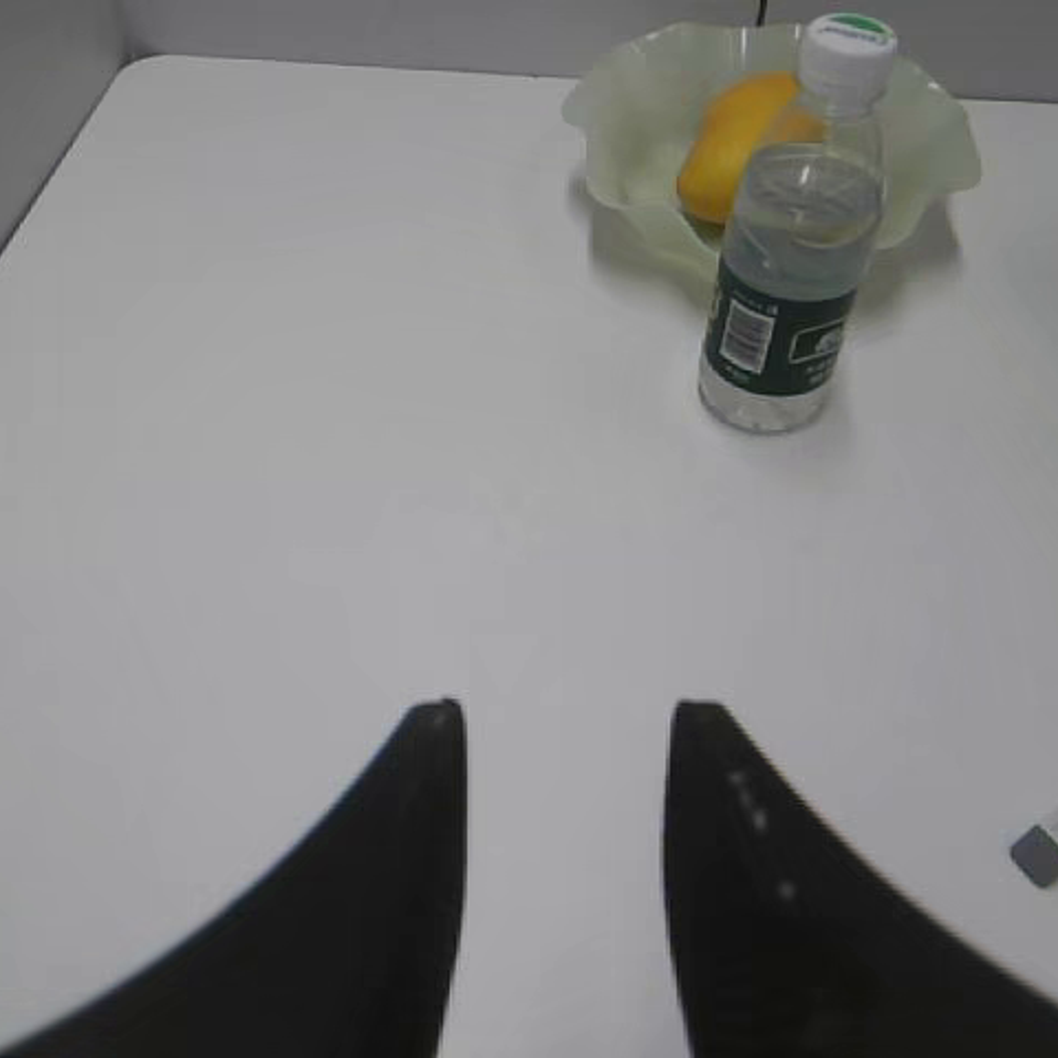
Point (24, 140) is three centimetres above the work surface.
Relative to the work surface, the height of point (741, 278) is eight centimetres.
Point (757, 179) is twelve centimetres above the work surface.
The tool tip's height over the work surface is twenty-three centimetres.
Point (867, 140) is thirteen centimetres above the work surface.
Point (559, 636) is zero centimetres above the work surface.
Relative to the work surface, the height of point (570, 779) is zero centimetres.
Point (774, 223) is eleven centimetres above the work surface.
